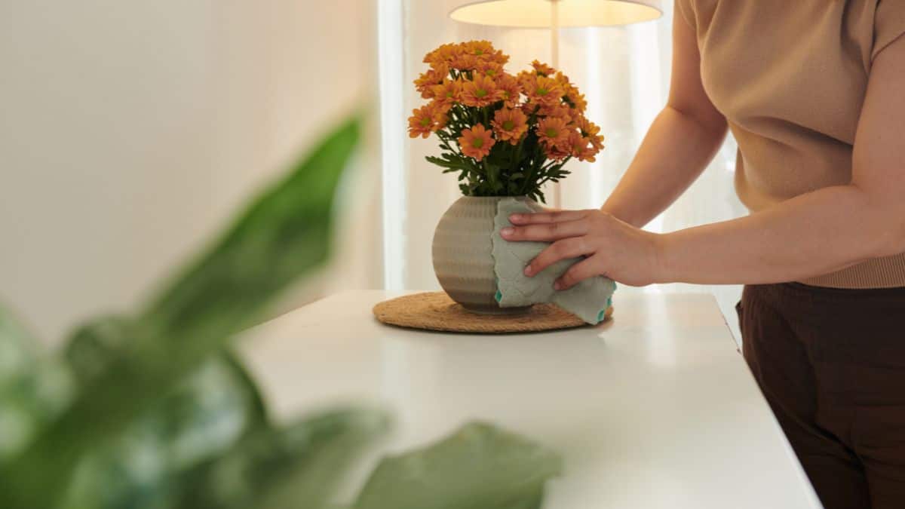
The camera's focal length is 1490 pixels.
range to the gray cleaning cloth (m) = 1.73
the round vase near (469, 255) length estimate (m) = 0.14
length (the round placemat) (m) = 0.28
direct distance the gray cleaning cloth near (541, 283)–the round placemat near (469, 320) (m) = 0.11
